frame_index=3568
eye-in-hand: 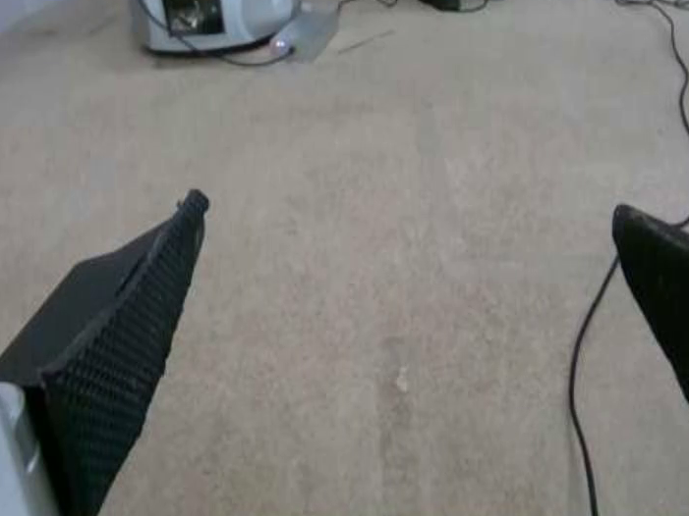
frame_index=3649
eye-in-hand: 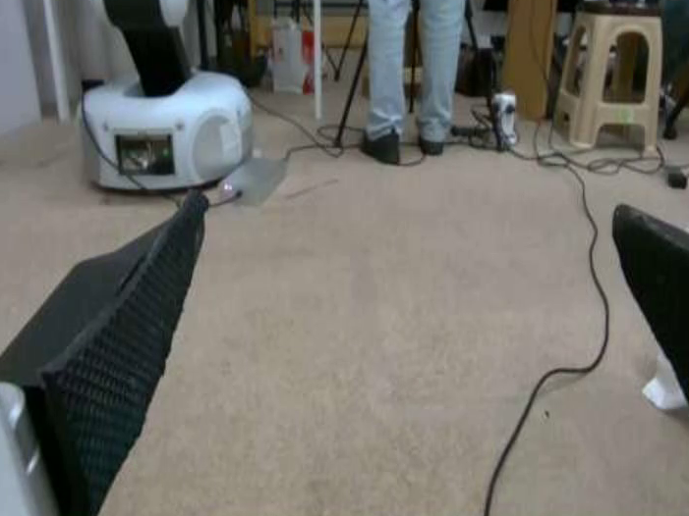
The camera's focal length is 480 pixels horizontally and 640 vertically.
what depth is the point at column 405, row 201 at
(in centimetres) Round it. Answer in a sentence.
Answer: From the lens, the point at column 405, row 201 is about 155 centimetres away.
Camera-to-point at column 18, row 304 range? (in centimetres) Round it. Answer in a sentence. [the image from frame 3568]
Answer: The distance between the camera and the point at column 18, row 304 comes out to 81 centimetres.
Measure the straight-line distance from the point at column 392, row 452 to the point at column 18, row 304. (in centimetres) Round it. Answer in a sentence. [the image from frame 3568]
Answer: The actual distance between the point at column 392, row 452 and the point at column 18, row 304 is close to 64 centimetres.
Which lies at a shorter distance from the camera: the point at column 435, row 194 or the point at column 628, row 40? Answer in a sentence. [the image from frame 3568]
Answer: Between the point at column 435, row 194 and the point at column 628, row 40, the one closer to the camera is the point at column 435, row 194.
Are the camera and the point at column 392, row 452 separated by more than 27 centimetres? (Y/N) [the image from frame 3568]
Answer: Y
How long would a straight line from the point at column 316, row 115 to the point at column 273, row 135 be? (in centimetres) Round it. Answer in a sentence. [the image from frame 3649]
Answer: The distance from the point at column 316, row 115 to the point at column 273, row 135 is 33 centimetres.
